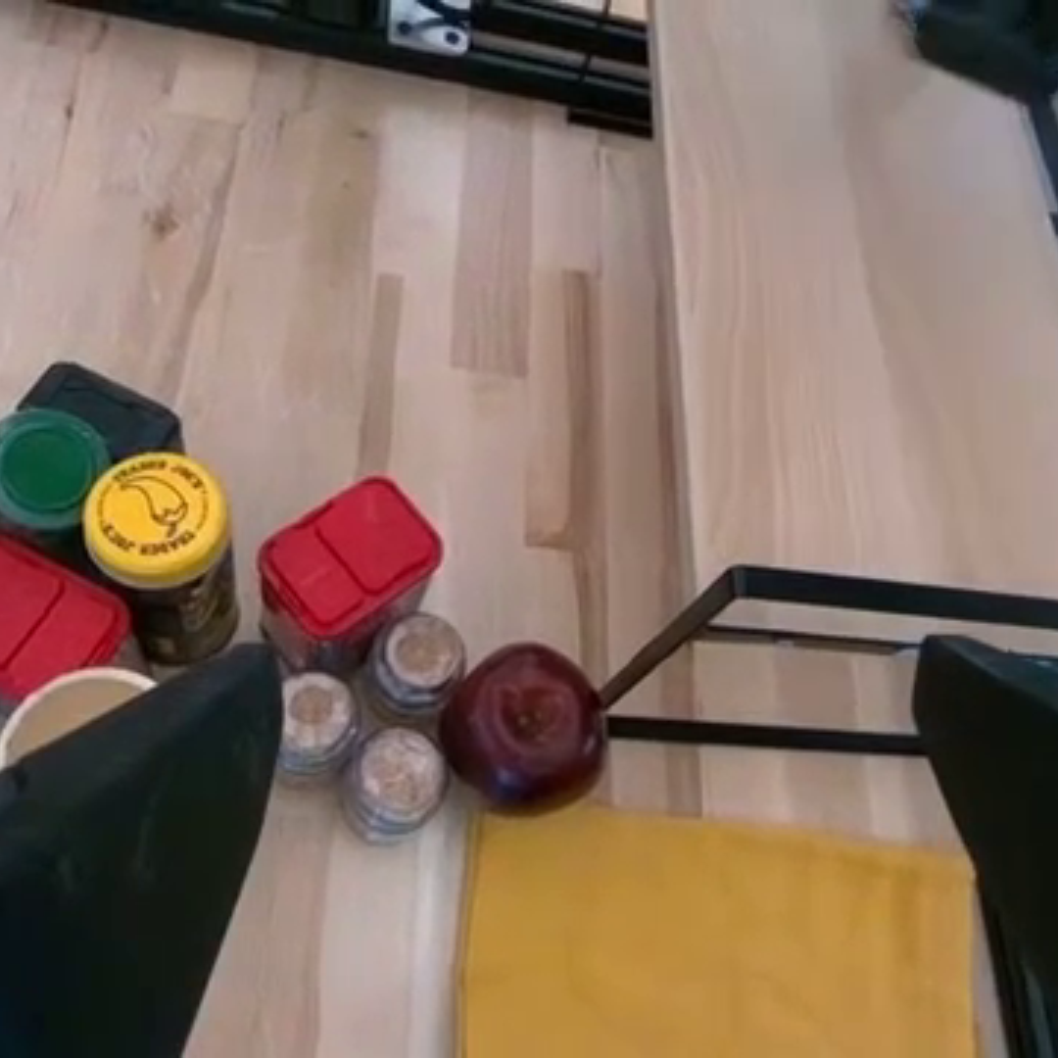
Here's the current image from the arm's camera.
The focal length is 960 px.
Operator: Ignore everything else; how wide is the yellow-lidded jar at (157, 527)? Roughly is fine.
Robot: 5 cm
